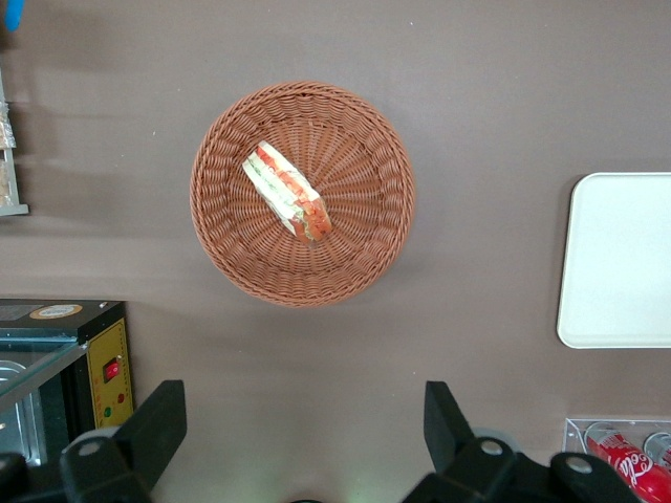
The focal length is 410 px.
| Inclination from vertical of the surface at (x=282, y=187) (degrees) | 42 |
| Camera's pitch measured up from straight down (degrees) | 11 |
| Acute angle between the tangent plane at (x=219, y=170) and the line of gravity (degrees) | 30 |
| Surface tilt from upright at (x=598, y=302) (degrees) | 90 |
